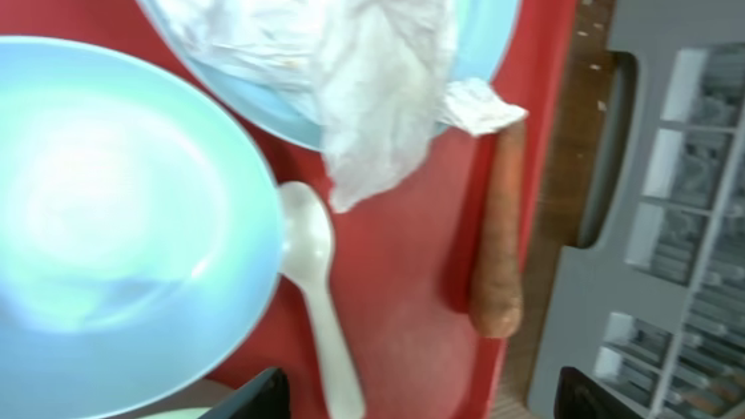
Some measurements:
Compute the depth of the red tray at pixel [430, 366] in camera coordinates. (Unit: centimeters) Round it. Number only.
30
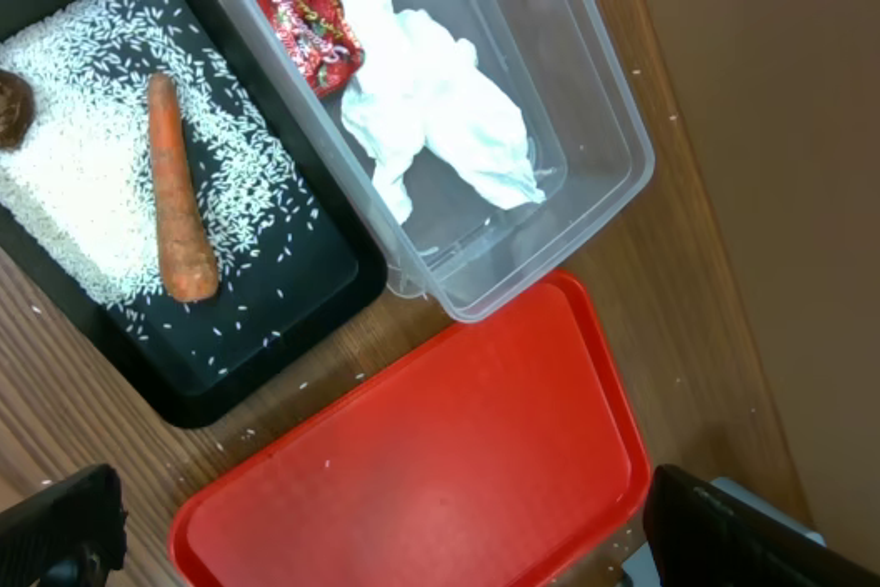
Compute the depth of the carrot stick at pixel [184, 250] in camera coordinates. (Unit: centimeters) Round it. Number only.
34
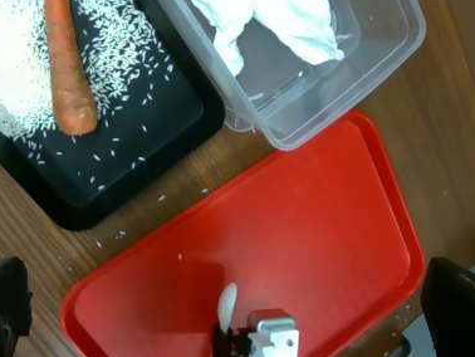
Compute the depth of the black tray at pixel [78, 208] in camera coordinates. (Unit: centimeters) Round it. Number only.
40
